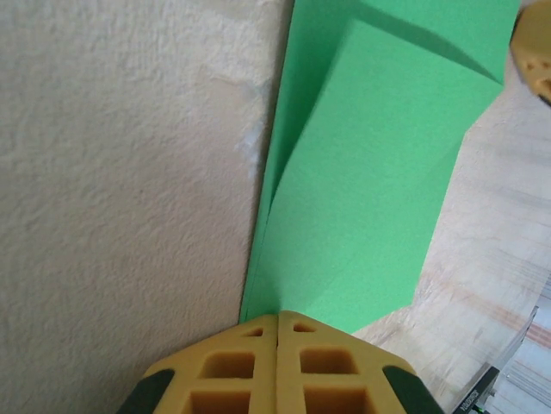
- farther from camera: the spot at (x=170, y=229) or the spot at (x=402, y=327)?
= spot at (x=402, y=327)
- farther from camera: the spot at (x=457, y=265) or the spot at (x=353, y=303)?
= spot at (x=457, y=265)
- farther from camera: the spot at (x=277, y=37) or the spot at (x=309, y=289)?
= spot at (x=309, y=289)
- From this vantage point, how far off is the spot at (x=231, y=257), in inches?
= 2.9
